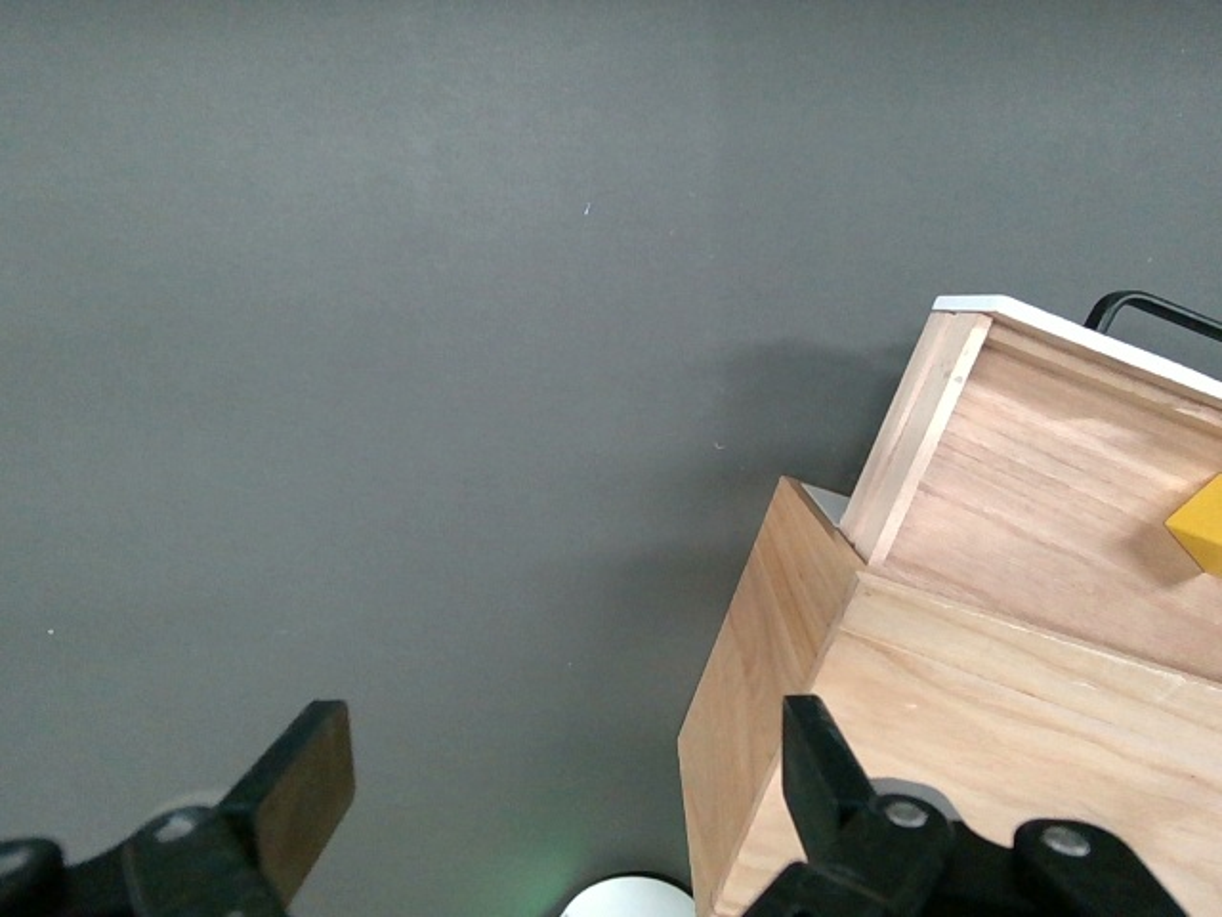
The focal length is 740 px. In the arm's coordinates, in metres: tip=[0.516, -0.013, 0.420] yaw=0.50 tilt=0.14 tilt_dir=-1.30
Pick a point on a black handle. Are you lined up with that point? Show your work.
Black handle: pixel (1152, 304)
Spot straight below the gripper: (620, 422)
Offset right in the picture: about 0.301 m
Offset up in the picture: about 0.086 m
Picture right, in the arm's axes = (cos(yaw), sin(yaw)) = (cos(0.50), sin(0.50)) = (0.878, 0.479)
Picture up, in the arm's axes = (-sin(yaw), cos(yaw)) = (-0.479, 0.878)
Move = offset right * picture right + offset up * picture up = 0.301 * (0.878, 0.479) + 0.086 * (-0.479, 0.878) = (0.223, 0.220) m
Target = tip + move = (0.516, -0.013) + (0.223, 0.220) = (0.739, 0.207) m
Distance to move = sqrt(0.223^2 + 0.220^2) = 0.313 m
Lined up (within 0.02 m)? 0.313 >= 0.02, so no
